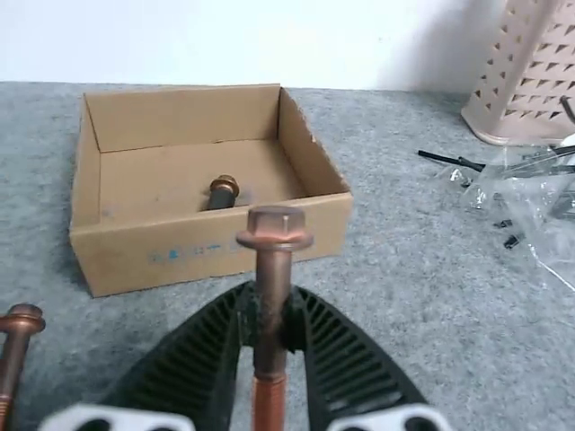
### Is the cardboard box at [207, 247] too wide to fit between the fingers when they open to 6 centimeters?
Yes

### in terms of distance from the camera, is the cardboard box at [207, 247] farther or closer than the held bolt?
farther

